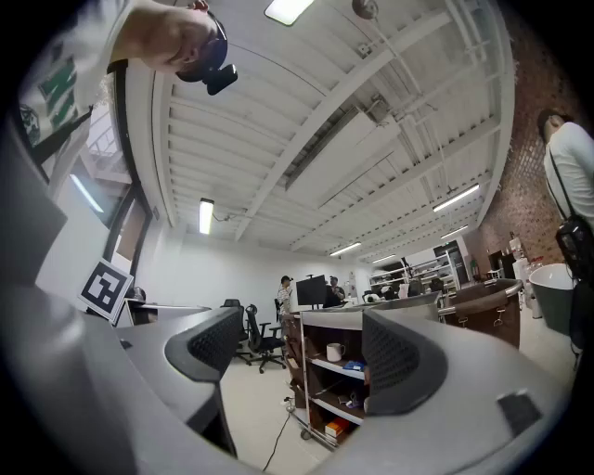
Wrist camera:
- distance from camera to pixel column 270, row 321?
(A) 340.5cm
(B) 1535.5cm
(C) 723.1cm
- A
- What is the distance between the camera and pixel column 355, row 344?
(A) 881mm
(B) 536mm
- A
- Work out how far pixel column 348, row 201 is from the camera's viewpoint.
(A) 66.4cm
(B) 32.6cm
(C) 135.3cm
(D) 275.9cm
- D
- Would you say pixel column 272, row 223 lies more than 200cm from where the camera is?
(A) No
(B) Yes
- B
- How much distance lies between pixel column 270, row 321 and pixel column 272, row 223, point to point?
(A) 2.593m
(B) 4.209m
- A
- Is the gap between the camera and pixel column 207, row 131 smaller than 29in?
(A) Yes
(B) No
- B
